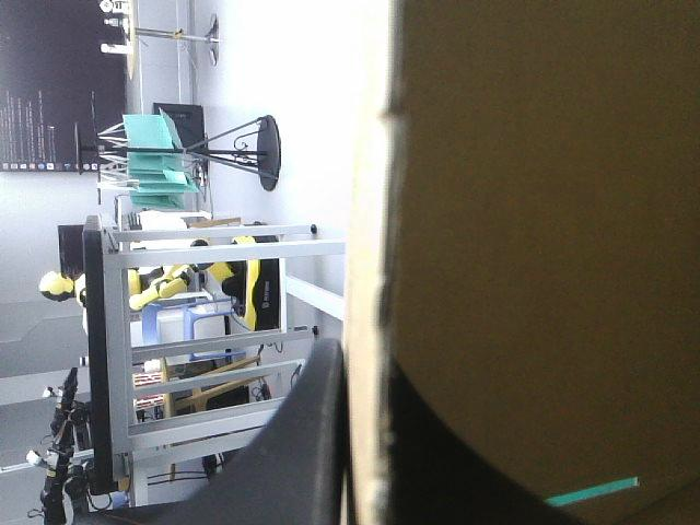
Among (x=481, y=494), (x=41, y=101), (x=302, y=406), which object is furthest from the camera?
(x=41, y=101)

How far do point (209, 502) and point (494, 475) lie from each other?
34mm

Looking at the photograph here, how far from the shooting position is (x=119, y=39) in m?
4.030

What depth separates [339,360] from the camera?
0.104m

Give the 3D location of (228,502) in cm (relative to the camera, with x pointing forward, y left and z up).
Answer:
(6.2, 1.3, -3.1)

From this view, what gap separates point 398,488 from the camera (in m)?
0.065

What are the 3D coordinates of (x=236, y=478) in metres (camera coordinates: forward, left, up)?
(0.068, 0.014, -0.030)

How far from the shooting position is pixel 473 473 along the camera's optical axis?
0.069 meters

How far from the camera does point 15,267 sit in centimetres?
414.6

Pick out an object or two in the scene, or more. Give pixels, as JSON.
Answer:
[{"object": "board", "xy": [547, 219]}]

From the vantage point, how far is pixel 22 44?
12.390 feet

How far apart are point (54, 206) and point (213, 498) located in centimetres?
464.1

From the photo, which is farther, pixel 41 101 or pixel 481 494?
pixel 41 101

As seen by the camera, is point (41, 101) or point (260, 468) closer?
point (260, 468)

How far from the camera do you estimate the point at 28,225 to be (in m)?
4.114

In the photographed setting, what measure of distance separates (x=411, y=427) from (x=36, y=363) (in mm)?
4949

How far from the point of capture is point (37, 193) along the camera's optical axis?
4.088m

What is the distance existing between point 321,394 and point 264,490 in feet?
0.087
